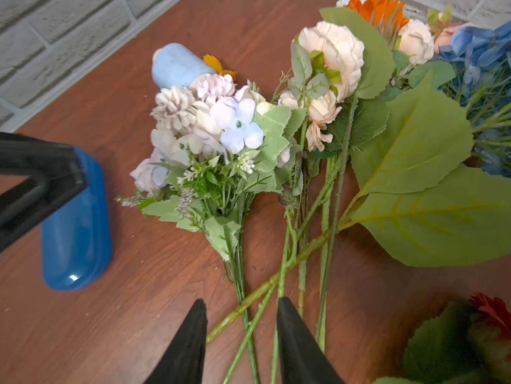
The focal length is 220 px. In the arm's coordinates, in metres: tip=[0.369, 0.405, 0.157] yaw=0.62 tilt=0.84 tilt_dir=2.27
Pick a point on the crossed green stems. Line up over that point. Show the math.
Crossed green stems: pixel (255, 319)
Going straight down, the gripper lands at: (250, 289)
Gap right in the picture: about 0.005 m
Gap up in the picture: about -0.024 m
Picture right, in the arm's axes = (cos(yaw), sin(yaw)) = (cos(0.62), sin(0.62)) = (0.814, 0.581)
Picture up, in the arm's axes = (-sin(yaw), cos(yaw)) = (-0.581, 0.814)
Move = gap right * picture right + gap up * picture up = 0.005 * (0.814, 0.581) + (-0.024) * (-0.581, 0.814) = (0.018, -0.017) m
Goal = tip + move = (0.369, 0.405) + (0.018, -0.017) = (0.387, 0.388) m
Distance to move = sqrt(0.018^2 + (-0.017)^2) = 0.025 m
Lined up already (within 0.02 m)? 0.025 >= 0.02, so no
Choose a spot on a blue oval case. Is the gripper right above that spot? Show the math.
Blue oval case: pixel (76, 226)
Going straight down, the gripper lands at: (250, 289)
Gap right in the picture: about -0.183 m
Gap up in the picture: about 0.059 m
Picture right, in the arm's axes = (cos(yaw), sin(yaw)) = (cos(0.62), sin(0.62)) = (0.814, 0.581)
Picture up, in the arm's axes = (-sin(yaw), cos(yaw)) = (-0.581, 0.814)
Move = gap right * picture right + gap up * picture up = -0.183 * (0.814, 0.581) + 0.059 * (-0.581, 0.814) = (-0.183, -0.058) m
Goal = tip + move = (0.369, 0.405) + (-0.183, -0.058) = (0.186, 0.347) m
Distance to move = sqrt((-0.183)^2 + (-0.058)^2) = 0.192 m
Lined up (within 0.02 m)? 0.192 >= 0.02, so no
